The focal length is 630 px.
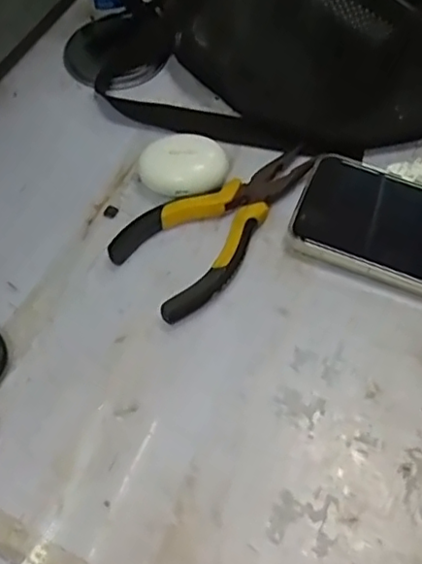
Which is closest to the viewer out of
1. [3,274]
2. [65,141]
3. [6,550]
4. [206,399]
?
[6,550]

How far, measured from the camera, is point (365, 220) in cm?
39.2

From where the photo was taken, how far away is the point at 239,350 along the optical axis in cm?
37.2

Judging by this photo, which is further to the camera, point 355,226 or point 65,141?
point 65,141

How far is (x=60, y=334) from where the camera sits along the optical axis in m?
0.38

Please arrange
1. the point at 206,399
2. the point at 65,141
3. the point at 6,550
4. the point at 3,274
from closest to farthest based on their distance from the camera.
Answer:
the point at 6,550 → the point at 206,399 → the point at 3,274 → the point at 65,141

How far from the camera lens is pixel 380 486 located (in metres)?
0.33

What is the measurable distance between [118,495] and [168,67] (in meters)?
0.32

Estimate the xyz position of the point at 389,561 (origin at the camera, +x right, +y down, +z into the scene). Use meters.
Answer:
(0.087, 0.135, 0.317)

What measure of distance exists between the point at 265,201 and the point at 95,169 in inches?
4.79

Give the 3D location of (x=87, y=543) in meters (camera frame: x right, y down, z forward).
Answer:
(-0.061, 0.128, 0.323)

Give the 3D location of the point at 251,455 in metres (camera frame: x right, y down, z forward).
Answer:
(0.022, 0.092, 0.343)

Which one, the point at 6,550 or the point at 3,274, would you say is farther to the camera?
the point at 3,274

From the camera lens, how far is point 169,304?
0.37 meters

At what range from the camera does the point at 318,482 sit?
1.099 feet

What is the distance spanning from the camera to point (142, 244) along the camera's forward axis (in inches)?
15.87

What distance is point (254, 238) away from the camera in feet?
1.34

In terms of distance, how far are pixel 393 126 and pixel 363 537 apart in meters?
0.28

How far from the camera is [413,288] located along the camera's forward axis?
15.03 inches

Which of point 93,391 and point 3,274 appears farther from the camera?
point 3,274

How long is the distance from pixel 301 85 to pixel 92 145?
157 millimetres

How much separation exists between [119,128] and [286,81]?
0.13 meters

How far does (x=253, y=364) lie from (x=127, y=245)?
0.11 metres
